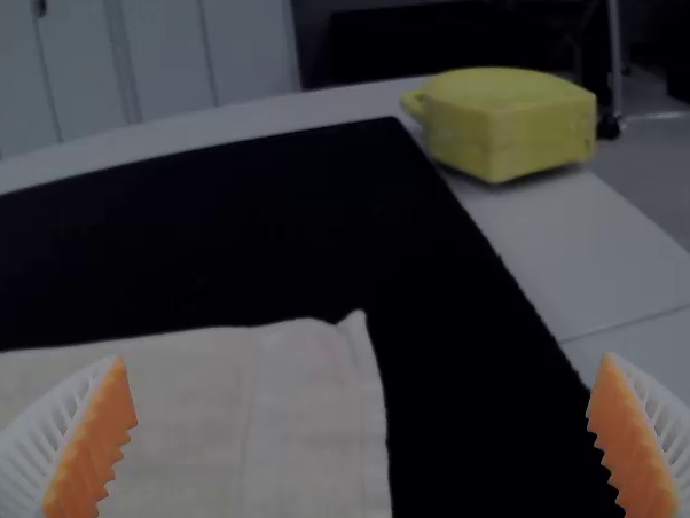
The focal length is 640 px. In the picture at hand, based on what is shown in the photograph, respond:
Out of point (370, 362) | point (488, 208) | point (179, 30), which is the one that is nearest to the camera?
point (370, 362)

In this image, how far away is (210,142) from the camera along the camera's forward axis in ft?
2.99

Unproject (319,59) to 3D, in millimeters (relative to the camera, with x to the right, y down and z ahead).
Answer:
(-166, -1273, 3860)

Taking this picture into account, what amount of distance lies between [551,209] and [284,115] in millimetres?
516

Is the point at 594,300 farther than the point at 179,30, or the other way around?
the point at 179,30

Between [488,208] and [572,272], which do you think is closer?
[572,272]

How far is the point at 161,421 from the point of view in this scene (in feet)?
1.27

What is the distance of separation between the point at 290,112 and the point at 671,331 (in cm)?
72.5

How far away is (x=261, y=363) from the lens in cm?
42.7

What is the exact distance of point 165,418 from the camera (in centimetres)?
38.8

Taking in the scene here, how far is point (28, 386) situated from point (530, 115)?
542 millimetres

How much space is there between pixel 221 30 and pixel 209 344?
3.15 metres

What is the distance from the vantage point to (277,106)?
3.443ft

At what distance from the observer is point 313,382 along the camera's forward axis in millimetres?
405

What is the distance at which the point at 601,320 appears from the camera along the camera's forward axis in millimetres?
459

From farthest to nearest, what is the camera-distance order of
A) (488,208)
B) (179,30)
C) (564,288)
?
(179,30)
(488,208)
(564,288)

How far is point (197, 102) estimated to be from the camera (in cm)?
343.5

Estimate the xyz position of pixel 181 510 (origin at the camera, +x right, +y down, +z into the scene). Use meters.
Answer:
(-0.092, 0.141, 0.320)

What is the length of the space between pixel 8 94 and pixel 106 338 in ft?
11.26

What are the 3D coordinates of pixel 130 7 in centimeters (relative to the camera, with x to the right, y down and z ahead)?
(-120.1, -141.0, 307.6)

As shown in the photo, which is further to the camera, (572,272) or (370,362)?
(572,272)

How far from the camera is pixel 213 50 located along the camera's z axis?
3.30 meters

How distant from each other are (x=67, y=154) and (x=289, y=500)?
869 mm
